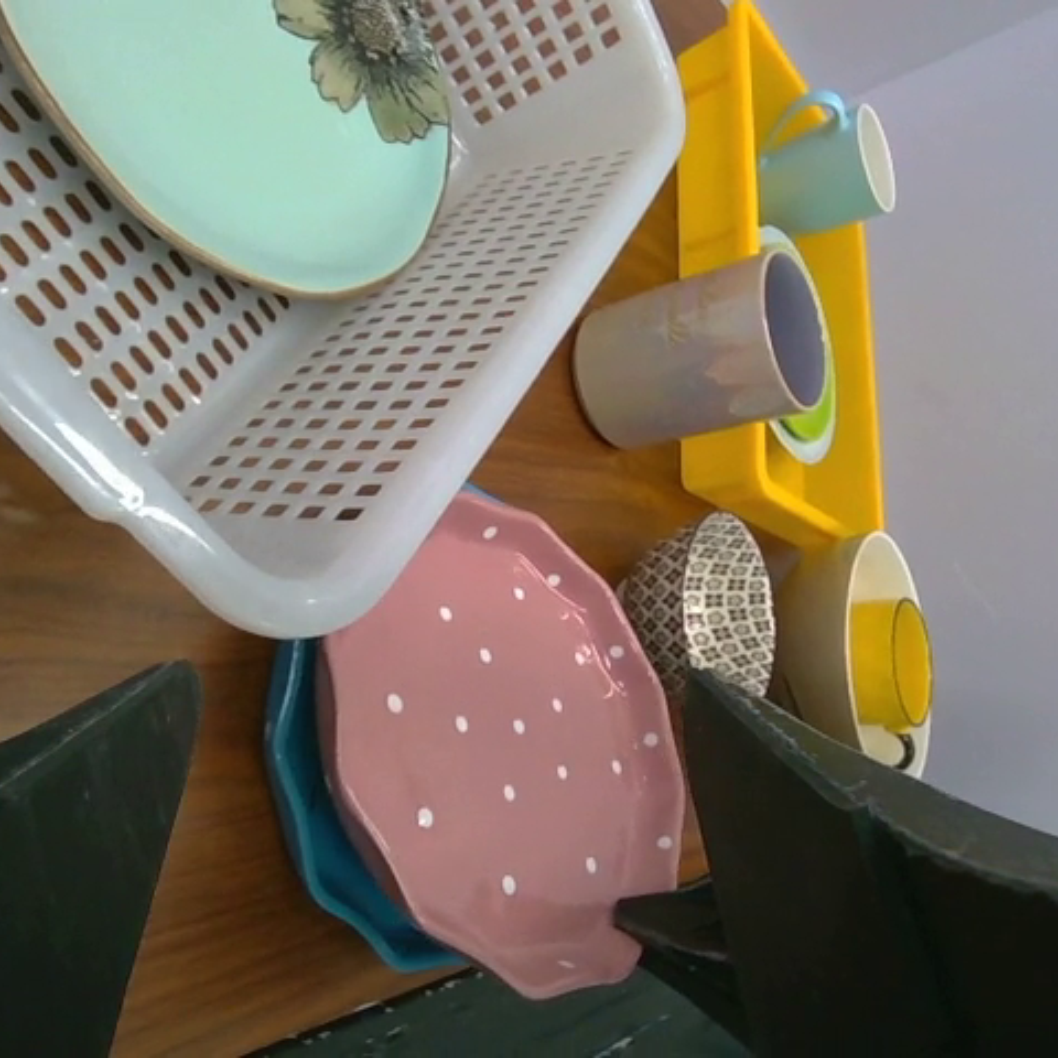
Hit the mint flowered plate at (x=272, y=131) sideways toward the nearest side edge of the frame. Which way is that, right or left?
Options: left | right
left
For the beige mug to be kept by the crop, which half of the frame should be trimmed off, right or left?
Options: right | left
left
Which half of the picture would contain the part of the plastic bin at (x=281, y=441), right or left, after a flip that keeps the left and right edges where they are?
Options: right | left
left
